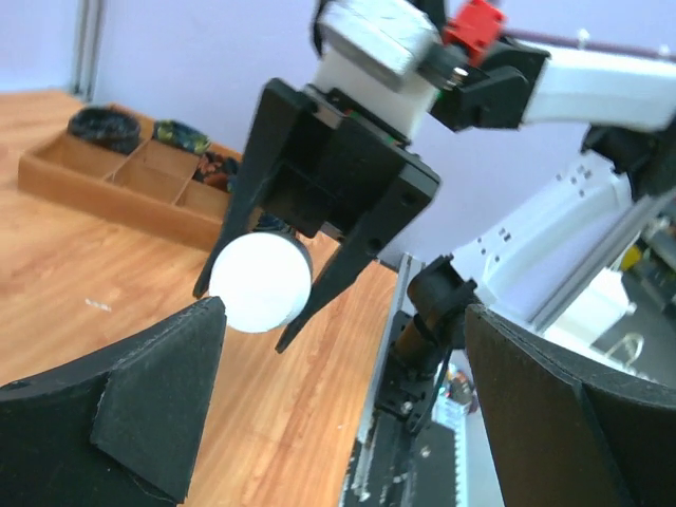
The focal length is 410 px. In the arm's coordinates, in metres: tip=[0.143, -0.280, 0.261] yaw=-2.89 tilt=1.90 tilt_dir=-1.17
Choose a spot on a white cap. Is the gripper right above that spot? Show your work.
White cap: at (261, 284)
Where the gripper would land: below the image
Offset right in the image ≈ -0.029 m
Offset up in the image ≈ 0.031 m
Image right, in the arm's axes = (cos(yaw), sin(yaw)) = (cos(-2.89), sin(-2.89)) = (-0.969, -0.249)
Image up, in the arm's axes = (-sin(yaw), cos(yaw)) = (0.249, -0.969)
Move = offset right × image right + offset up × image up = -0.029 × (-0.969, -0.249) + 0.031 × (0.249, -0.969) = (0.036, -0.023) m
Target = tip + move = (0.143, -0.280) + (0.036, -0.023) = (0.179, -0.303) m
Length of the move = √(0.036² + (-0.023)²) = 0.043 m
Lined up (within 0.02 m)? 0.043 ≥ 0.02, so no
